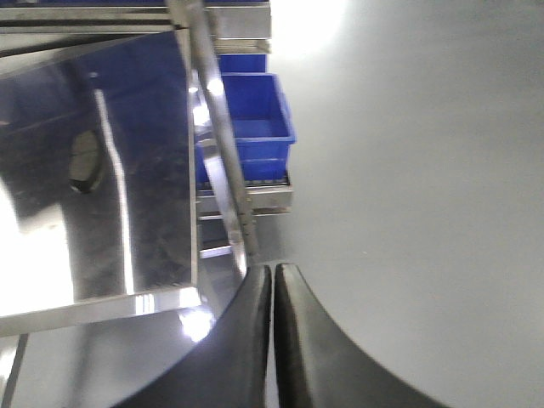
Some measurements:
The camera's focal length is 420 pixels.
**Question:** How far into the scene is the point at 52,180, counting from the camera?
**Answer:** 0.54 m.

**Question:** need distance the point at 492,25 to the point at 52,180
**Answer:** 2.40 m.

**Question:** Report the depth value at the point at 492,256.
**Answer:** 1.31 m.

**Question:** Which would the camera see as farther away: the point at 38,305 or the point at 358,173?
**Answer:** The point at 358,173.

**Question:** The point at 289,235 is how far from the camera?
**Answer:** 1.44 m.

